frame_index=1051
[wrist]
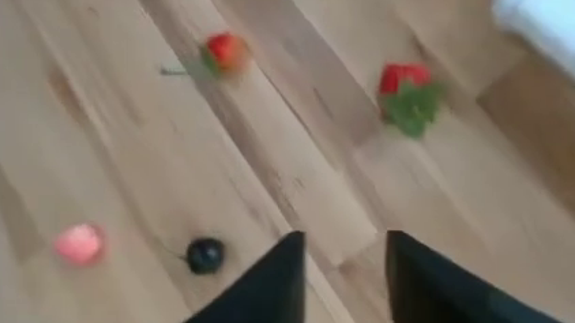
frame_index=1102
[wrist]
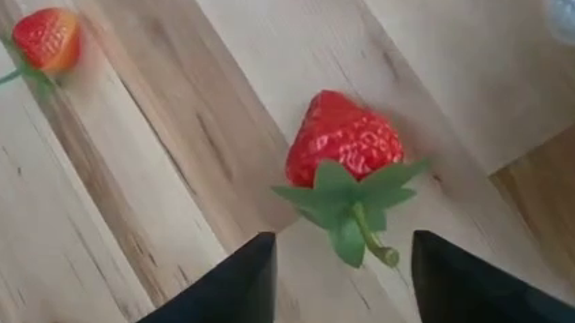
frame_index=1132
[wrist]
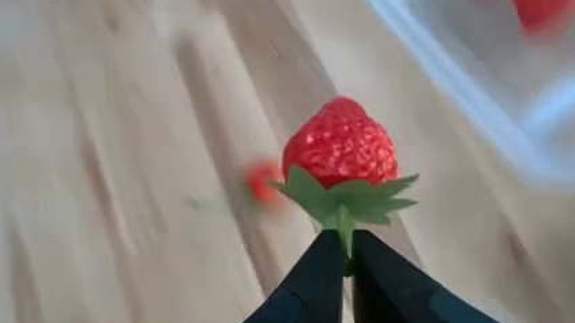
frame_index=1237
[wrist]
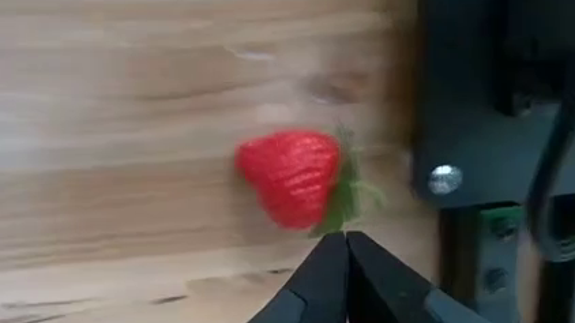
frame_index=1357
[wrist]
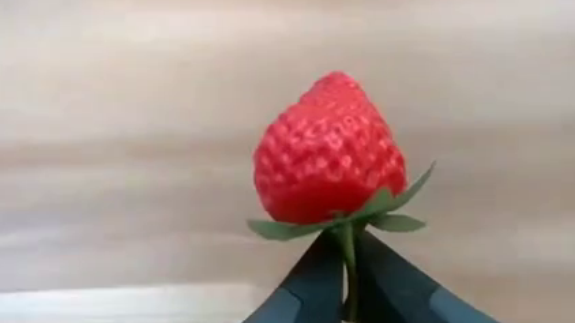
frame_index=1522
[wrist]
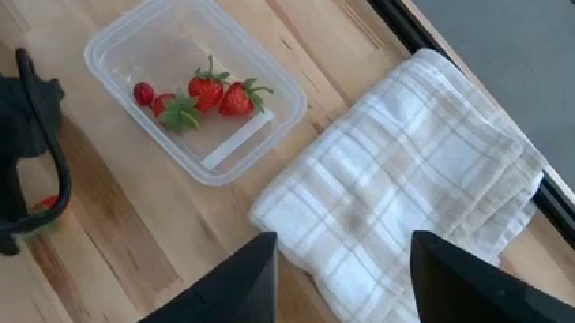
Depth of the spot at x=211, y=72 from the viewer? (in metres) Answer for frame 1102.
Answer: About 0.153 m.
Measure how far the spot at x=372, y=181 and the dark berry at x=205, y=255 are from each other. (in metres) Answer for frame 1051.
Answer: About 0.115 m.
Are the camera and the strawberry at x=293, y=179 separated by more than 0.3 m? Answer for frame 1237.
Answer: Nope
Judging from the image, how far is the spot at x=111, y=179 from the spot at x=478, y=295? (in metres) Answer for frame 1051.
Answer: They're about 0.315 m apart.
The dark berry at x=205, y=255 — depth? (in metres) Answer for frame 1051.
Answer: It's 0.281 m away.
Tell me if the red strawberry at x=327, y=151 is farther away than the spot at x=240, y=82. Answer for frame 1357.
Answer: Nope
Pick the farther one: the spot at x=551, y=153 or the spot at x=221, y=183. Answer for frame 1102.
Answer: Looks like the spot at x=221, y=183.
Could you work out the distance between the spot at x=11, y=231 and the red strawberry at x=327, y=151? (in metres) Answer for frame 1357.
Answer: My estimate is 0.134 m.
